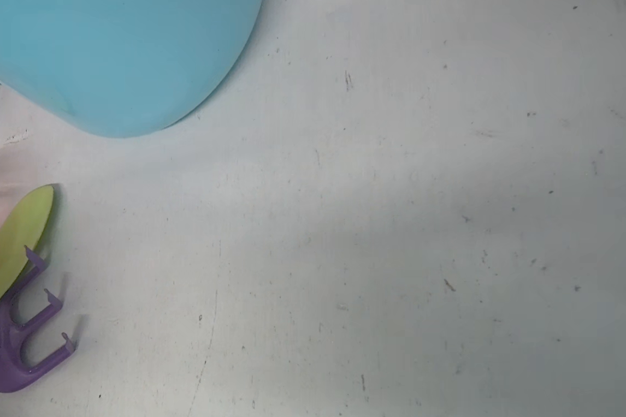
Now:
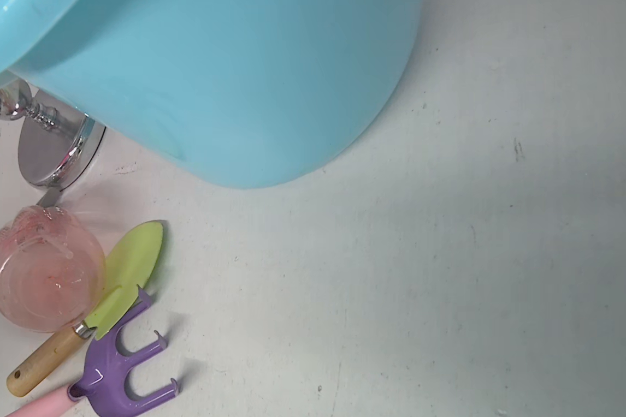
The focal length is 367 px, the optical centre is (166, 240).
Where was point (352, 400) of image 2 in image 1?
[226, 322]
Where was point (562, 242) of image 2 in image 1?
[382, 153]
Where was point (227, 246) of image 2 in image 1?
[115, 200]
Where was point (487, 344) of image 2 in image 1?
[330, 250]
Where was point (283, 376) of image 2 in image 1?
[167, 313]
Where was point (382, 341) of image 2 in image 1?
[248, 263]
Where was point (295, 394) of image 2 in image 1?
[179, 327]
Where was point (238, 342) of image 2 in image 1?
[127, 289]
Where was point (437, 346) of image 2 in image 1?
[292, 260]
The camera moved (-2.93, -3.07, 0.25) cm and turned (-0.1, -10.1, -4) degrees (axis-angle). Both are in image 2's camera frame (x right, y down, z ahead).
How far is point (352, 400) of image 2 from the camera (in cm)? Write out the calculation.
Match in image 1: (226, 322)
Lens distortion: small, but non-square pixels can throw off triangulation
Estimated depth: about 18.1 cm
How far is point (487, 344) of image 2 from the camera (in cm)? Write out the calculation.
Match in image 1: (330, 250)
Lens distortion: small, but non-square pixels can throw off triangulation
Estimated depth: about 15.5 cm
